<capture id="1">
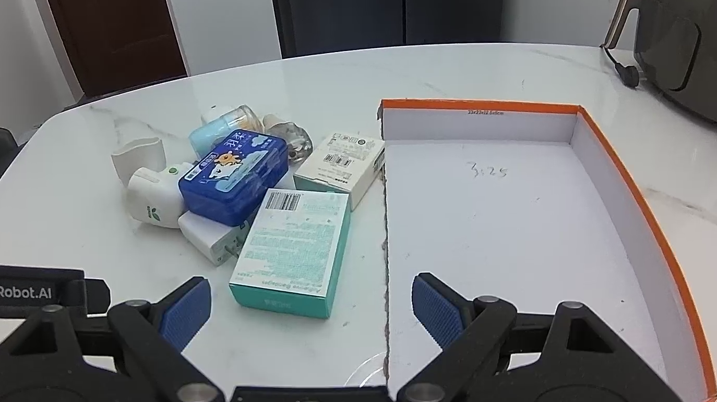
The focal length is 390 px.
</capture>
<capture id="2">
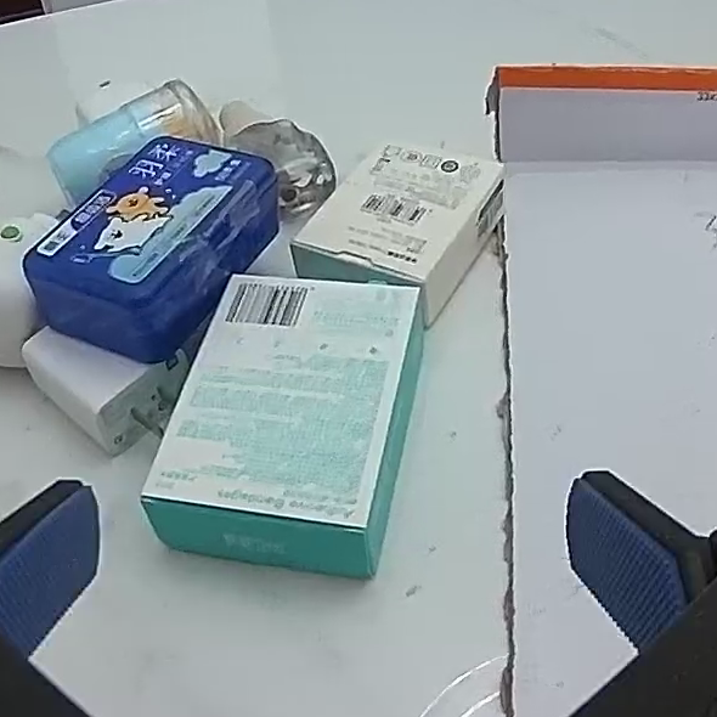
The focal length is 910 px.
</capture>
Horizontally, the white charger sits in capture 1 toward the left.
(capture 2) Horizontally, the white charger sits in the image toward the left.
